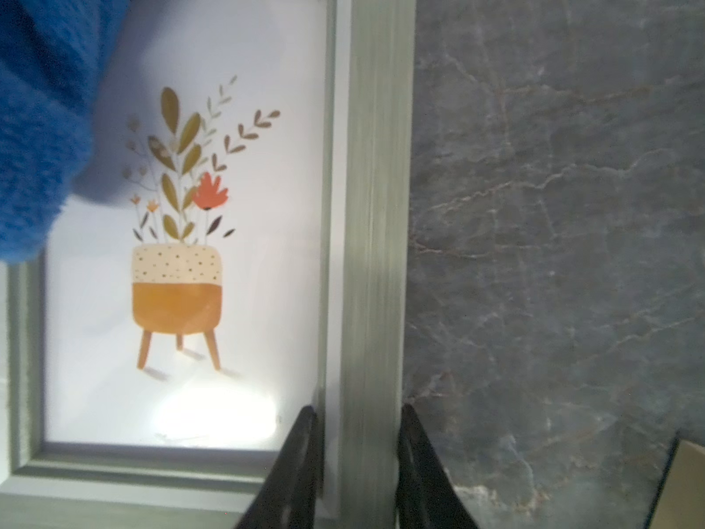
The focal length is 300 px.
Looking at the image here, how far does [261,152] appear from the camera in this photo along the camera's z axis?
0.325 feet

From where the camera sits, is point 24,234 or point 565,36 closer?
point 24,234

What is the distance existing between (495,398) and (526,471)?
2.7 cm

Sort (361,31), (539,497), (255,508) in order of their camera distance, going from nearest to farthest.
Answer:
1. (255,508)
2. (361,31)
3. (539,497)

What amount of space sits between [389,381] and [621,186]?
0.324 feet

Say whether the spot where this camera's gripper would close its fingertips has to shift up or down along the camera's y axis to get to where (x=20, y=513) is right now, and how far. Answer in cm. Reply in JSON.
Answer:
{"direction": "down", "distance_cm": 2.5}

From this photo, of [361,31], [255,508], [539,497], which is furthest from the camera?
[539,497]

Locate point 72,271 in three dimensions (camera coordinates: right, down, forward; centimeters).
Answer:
(-9.7, 0.2, 10.2)

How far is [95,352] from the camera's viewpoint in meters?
0.103

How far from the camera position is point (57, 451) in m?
0.103

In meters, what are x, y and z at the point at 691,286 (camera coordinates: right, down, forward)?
(0.115, 0.007, 0.101)

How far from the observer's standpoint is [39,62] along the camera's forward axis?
0.075 meters

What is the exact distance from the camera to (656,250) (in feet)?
0.332

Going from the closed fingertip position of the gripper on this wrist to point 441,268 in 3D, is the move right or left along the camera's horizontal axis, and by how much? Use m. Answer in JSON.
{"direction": "right", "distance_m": 0.027}

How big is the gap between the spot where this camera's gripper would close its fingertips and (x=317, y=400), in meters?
0.018

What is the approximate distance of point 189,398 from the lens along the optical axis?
0.103 metres

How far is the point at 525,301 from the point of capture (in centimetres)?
10.3

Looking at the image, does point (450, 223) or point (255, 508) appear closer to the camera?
point (255, 508)

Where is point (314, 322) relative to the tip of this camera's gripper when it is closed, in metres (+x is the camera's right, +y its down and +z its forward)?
(-0.017, -0.032, 0.006)

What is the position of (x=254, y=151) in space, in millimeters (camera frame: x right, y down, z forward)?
(-33, -36, 99)

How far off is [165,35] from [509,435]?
0.174 metres

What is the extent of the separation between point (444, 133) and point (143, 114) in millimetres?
102

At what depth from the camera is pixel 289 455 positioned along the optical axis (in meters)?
0.072

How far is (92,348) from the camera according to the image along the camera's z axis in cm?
10.3

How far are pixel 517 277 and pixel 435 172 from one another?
44mm

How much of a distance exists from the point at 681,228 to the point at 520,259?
54 millimetres

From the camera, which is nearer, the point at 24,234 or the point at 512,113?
the point at 24,234
